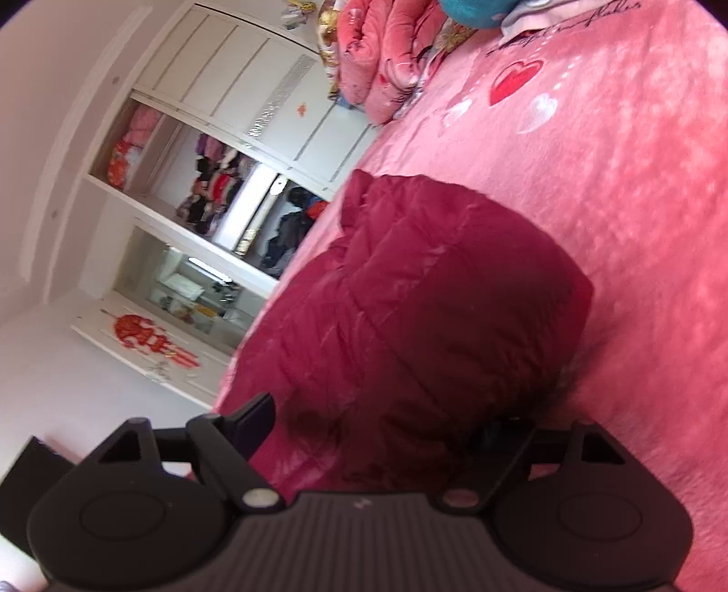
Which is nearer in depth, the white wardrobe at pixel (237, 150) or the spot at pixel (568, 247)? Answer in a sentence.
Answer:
The nearer one is the spot at pixel (568, 247).
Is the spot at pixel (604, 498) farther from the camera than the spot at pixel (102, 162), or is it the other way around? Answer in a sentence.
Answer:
The spot at pixel (102, 162) is further.
